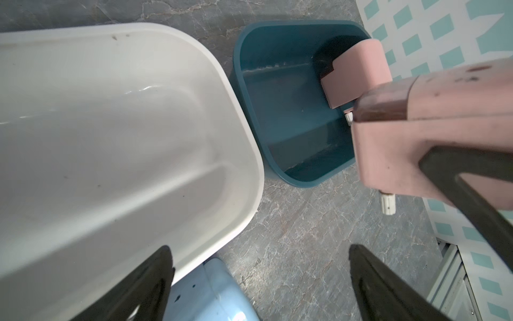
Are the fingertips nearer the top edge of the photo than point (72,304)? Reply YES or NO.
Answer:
YES.
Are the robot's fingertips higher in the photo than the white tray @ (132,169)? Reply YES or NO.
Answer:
NO.
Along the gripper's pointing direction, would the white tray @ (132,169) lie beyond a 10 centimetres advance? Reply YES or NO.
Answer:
NO
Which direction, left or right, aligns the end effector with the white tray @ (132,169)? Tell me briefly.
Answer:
With the gripper as reference, the white tray @ (132,169) sits to the left.
